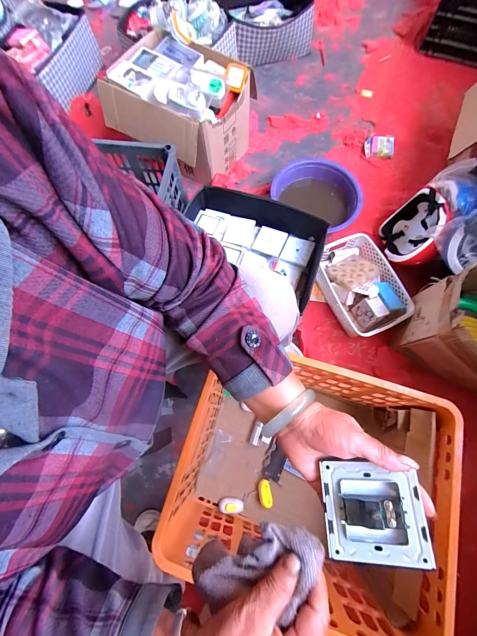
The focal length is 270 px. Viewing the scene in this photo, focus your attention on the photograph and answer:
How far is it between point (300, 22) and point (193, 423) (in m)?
1.590

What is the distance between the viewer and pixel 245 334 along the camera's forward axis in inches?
11.94

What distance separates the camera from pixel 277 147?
1.116 metres

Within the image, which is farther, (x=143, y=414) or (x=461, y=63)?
(x=461, y=63)

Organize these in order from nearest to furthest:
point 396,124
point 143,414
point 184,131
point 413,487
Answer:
1. point 413,487
2. point 143,414
3. point 184,131
4. point 396,124

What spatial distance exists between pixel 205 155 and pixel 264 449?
935 millimetres

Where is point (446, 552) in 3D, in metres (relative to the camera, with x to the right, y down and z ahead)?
(0.335, 0.378, 0.437)

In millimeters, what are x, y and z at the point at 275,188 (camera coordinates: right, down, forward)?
(128, -446, 933)

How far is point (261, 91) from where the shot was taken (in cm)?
116.0

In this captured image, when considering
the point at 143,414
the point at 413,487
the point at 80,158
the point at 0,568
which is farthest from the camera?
the point at 143,414

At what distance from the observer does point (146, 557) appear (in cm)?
39.3

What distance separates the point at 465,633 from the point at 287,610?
83.0cm

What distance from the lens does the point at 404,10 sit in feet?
4.474

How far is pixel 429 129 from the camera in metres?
1.099

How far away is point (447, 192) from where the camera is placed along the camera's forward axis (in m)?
0.752

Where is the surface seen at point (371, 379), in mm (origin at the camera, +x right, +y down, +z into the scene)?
(255, 119, 519)

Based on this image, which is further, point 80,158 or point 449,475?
point 449,475

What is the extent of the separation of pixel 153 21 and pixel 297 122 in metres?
0.892

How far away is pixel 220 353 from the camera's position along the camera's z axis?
305 mm

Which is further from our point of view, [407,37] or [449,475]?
[407,37]

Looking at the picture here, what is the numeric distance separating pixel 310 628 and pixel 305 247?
0.777 m

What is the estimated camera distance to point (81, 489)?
0.255 meters

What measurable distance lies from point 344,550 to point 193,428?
0.309 m
